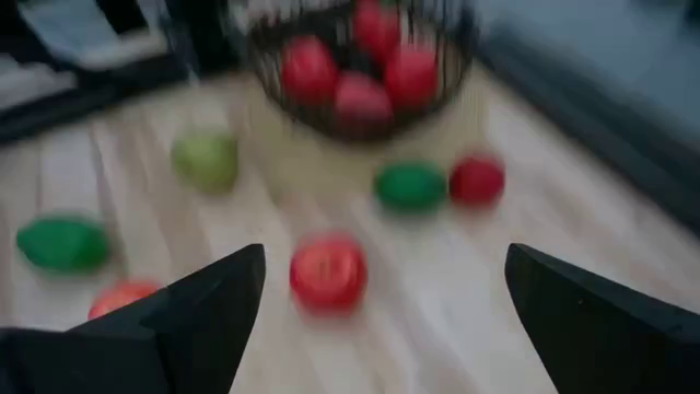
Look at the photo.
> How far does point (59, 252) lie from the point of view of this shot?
The depth is 36.0 centimeters.
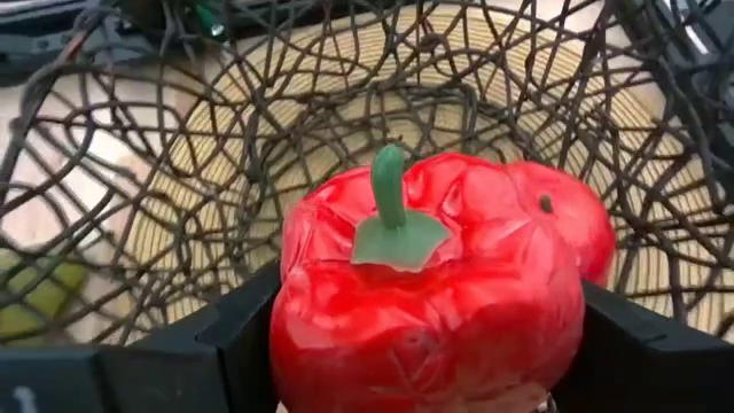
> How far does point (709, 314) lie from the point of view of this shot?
The depth is 16.0 centimeters.
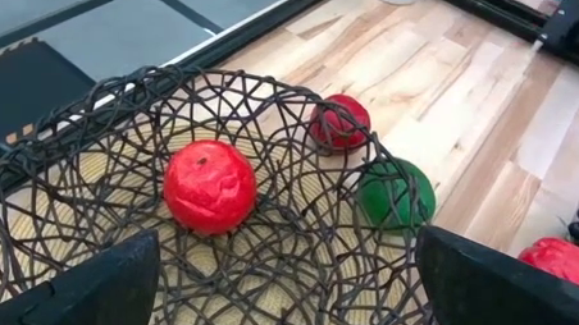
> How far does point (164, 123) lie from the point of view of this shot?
The depth is 38.1 centimeters.
